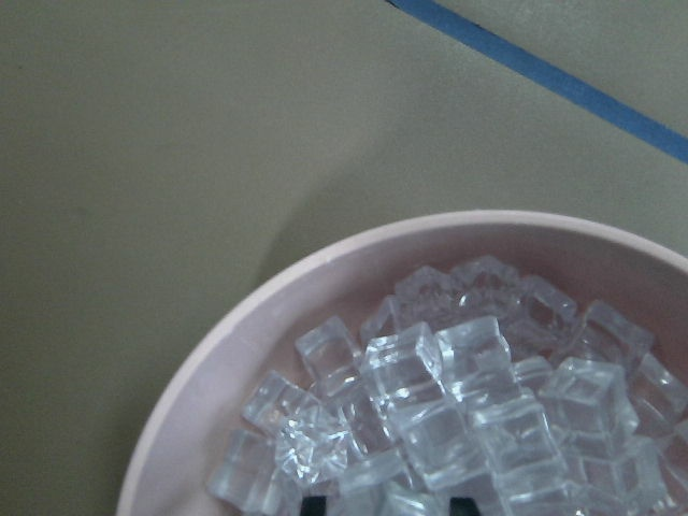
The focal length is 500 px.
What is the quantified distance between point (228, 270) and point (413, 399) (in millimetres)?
103

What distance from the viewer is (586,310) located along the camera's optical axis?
17.6 cm

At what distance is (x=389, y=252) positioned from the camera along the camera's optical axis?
141mm

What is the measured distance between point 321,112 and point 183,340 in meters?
0.121

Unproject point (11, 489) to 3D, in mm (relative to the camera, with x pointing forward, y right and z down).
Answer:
(231, -157, 109)

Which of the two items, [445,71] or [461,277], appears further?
[445,71]

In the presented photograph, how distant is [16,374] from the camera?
0.230 m

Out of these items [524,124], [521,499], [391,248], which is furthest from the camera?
[524,124]

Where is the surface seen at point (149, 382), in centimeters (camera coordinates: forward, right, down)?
(22.8, -9.0, 5.8)

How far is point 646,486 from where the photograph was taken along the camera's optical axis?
0.545 ft

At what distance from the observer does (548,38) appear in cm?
21.9

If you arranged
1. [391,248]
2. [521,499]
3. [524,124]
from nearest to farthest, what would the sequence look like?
1. [391,248]
2. [521,499]
3. [524,124]

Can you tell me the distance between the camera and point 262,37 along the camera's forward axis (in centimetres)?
22.3

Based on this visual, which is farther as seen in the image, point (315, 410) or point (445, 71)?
point (445, 71)

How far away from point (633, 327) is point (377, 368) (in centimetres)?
8.9

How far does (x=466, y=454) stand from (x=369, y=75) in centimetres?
16.0

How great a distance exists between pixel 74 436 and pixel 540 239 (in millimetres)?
220

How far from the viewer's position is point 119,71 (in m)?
0.226

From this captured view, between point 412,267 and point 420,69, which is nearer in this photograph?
point 412,267

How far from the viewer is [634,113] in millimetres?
218

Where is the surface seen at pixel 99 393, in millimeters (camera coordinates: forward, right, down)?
(229, -113, 63)

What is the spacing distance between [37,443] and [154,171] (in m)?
0.138

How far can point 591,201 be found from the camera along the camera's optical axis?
0.719 ft
